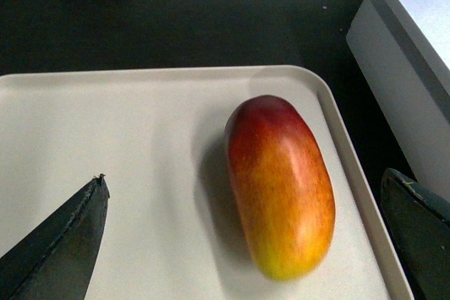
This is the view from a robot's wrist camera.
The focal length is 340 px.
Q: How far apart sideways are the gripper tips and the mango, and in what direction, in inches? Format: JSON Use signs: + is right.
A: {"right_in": 1.1}
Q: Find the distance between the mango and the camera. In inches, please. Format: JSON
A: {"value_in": 7.5}
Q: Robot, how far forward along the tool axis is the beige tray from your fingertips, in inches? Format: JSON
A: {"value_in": 5.5}
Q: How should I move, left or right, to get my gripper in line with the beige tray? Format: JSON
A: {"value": "left"}
